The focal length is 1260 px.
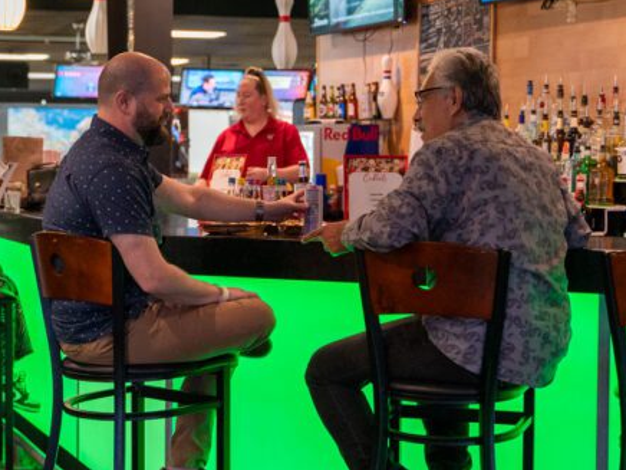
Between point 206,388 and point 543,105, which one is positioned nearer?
point 206,388

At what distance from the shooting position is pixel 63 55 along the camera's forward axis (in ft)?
62.6

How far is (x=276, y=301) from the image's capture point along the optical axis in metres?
3.84

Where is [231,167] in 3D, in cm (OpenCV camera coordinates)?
(-33, -27, 512)

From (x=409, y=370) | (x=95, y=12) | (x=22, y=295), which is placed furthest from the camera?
(x=95, y=12)

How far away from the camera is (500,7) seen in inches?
258

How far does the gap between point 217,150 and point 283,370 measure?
3296 millimetres

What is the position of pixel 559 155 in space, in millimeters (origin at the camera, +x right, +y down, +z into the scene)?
(1089, -351, 5728)

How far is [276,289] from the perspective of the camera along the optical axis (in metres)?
3.84

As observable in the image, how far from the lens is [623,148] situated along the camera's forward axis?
18.1 ft

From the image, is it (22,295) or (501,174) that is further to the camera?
(22,295)

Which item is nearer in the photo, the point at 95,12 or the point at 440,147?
the point at 440,147

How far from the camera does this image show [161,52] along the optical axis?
7346 mm

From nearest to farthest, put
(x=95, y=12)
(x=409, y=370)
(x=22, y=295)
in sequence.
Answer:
(x=409, y=370)
(x=22, y=295)
(x=95, y=12)

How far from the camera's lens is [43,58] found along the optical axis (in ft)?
64.3

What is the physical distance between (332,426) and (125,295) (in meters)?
0.62

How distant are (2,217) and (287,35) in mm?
5688

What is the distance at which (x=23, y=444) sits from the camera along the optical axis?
5.54 m

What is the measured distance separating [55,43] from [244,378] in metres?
14.5

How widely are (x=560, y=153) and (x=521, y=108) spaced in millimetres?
673

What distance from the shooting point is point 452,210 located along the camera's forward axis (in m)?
3.04

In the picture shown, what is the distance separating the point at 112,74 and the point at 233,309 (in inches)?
28.7

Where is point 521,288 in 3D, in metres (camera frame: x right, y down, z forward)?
(0.49, 0.12, 3.01)
